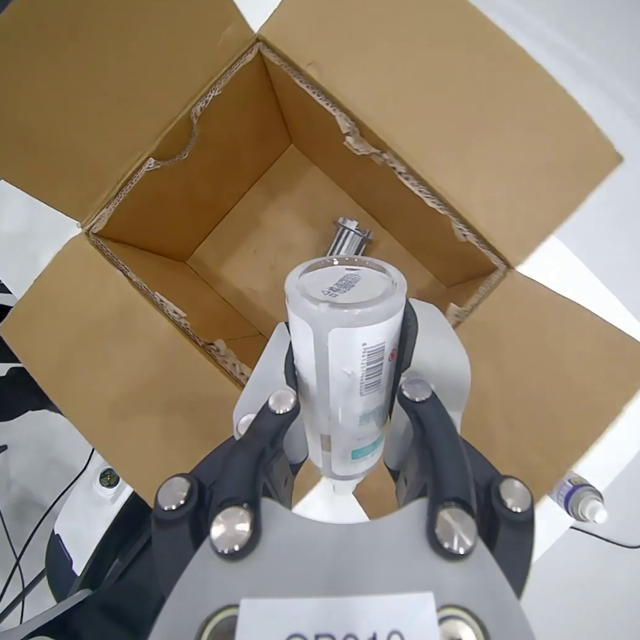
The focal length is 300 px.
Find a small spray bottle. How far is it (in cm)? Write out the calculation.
Location: (582, 500)
Endpoints: (569, 515), (595, 487)
Size in pixels = sqrt((595 - 569)^2 + (515 - 487)^2) = 38 px
True size: about 4.3 cm
Distance = focal length * true size / size in pixels = 300 * 4.3 / 38 = 33.9 cm
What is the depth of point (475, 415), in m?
0.223
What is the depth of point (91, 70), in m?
0.187
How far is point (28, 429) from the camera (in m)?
0.948
